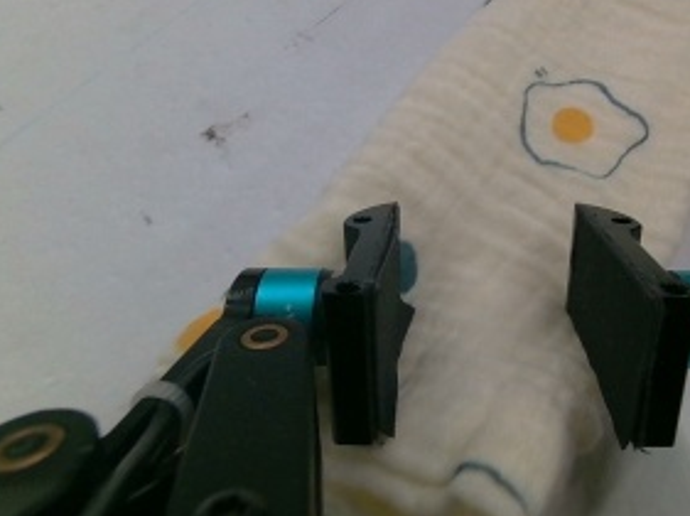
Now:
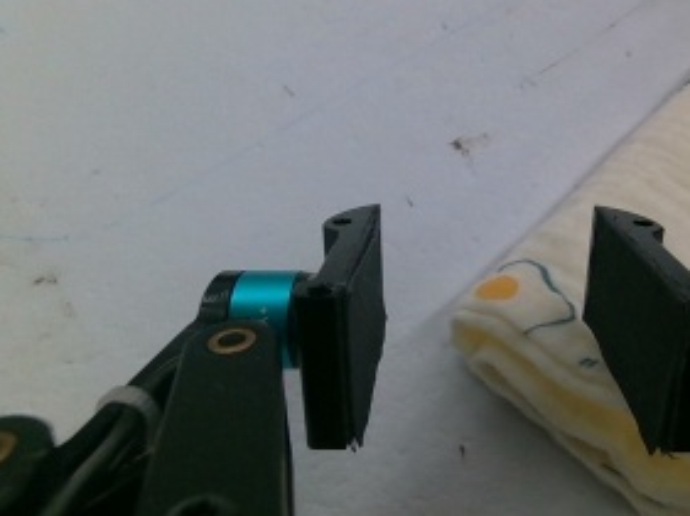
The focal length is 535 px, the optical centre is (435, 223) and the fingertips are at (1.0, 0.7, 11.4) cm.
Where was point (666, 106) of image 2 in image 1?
[448, 42]
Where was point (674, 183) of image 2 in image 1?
[444, 154]
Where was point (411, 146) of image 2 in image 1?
[152, 147]
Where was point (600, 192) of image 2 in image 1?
[356, 177]
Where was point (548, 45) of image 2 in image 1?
out of view
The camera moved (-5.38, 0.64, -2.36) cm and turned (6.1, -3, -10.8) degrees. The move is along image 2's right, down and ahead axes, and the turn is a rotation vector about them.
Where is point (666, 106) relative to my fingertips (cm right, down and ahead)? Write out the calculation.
Same point in image 1: (448, 42)
Lens distortion: small
With the camera's turn undone = (448, 42) rotated by (-6.1, 3, 10.8) degrees = (503, 111)
Disparity in x = 503 - 666 = -163 px
Pixels from centre = 503 - 435 = 68 px
Depth = (focal length · move right - pixels from centre · move ahead) / disparity = (535 · (-5.38) - 68 · (-2.36)) / (-163) = (-2878.3 - (-160.48)) / (-163) = -2717.82 / (-163) = 16.7 cm
Right of the camera = (x - centre x) · depth / focal length = (666 - 435) · 16.7 / 535 = 7.2 cm
Down from the camera = (y - centre y) · depth / focal length = (106 - 223) · 16.7 / 535 = -3.7 cm
From the fingertips = (right, down, depth) - fingertips = (7.2, -3.7, 16.7) - (1.0, 0.7, 11.4) = (6.2, -4.4, 5.3) cm
If I closed now, would that point be between the fingertips? no
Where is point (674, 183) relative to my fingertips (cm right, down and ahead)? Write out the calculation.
Same point in image 1: (444, 154)
Lens distortion: small
With the camera's turn undone = (444, 154) rotated by (-6.1, 3, 10.8) degrees = (479, 216)
Disparity in x = 479 - 674 = -195 px
Pixels from centre = 479 - 435 = 44 px
Depth = (focal length · move right - pixels from centre · move ahead) / disparity = (535 · (-5.38) - 44 · (-2.36)) / (-195) = (-2878.3 - (-103.84)) / (-195) = -2774.46 / (-195) = 14.2 cm
Right of the camera = (x - centre x) · depth / focal length = (674 - 435) · 14.2 / 535 = 6.3 cm
Down from the camera = (y - centre y) · depth / focal length = (183 - 223) · 14.2 / 535 = -1.1 cm
From the fingertips = (right, down, depth) - fingertips = (6.3, -1.1, 14.2) - (1.0, 0.7, 11.4) = (5.3, -1.8, 2.8) cm
If I closed now, would that point be between the fingertips? no
